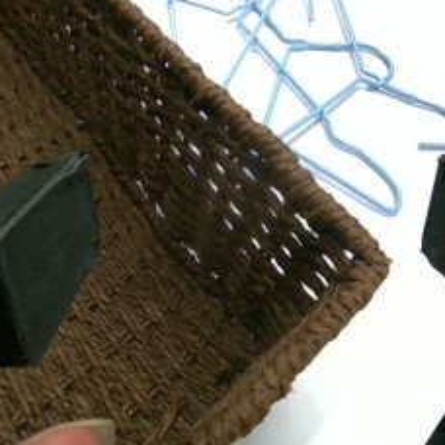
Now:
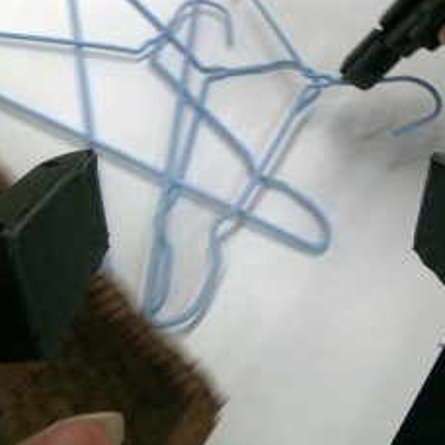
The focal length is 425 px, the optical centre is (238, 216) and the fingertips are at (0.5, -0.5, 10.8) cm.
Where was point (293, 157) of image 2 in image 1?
[361, 130]
